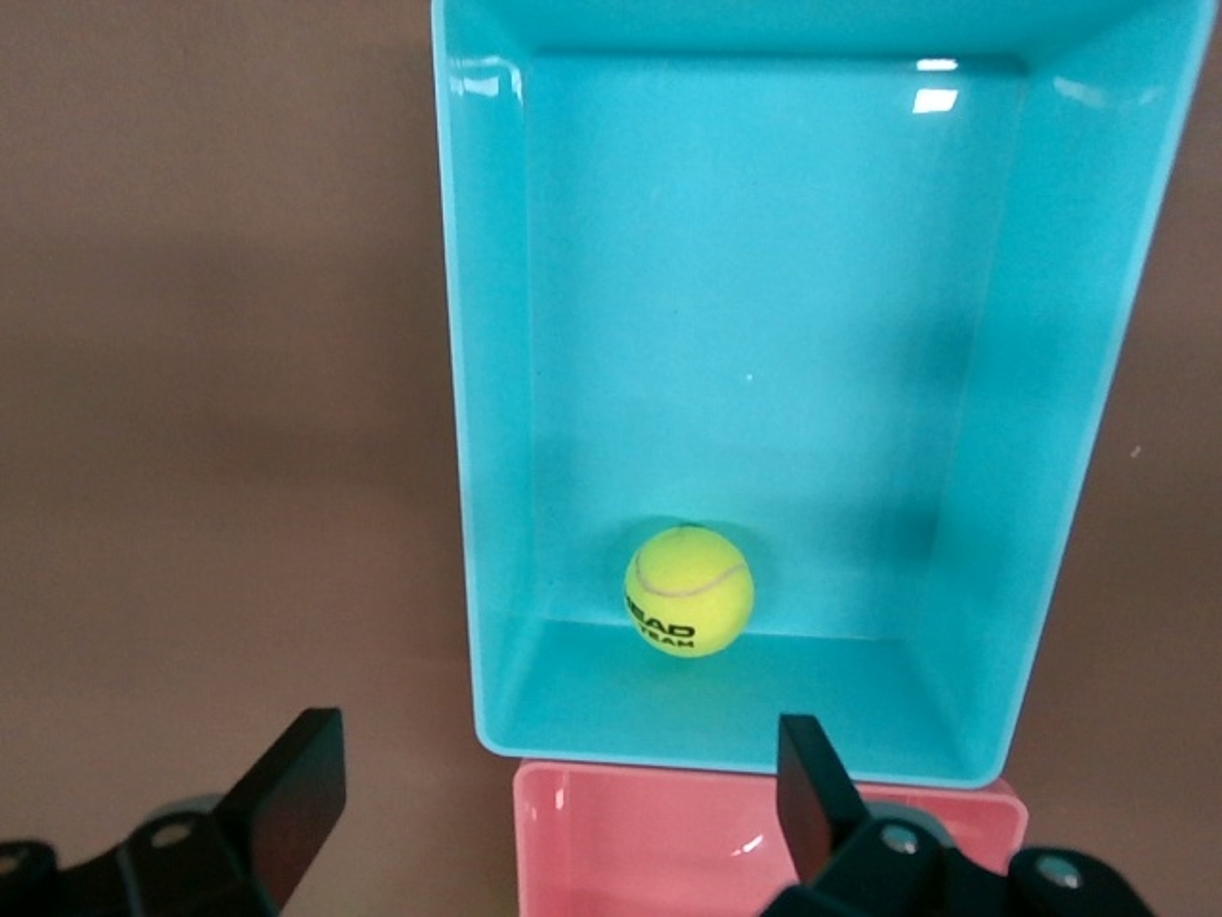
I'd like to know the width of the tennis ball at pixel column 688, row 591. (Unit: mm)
66 mm.
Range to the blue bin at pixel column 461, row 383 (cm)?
29 cm.
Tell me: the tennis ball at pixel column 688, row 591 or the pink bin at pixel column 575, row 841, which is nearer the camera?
The tennis ball.
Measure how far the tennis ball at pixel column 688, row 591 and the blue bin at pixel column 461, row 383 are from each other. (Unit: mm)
153 mm.
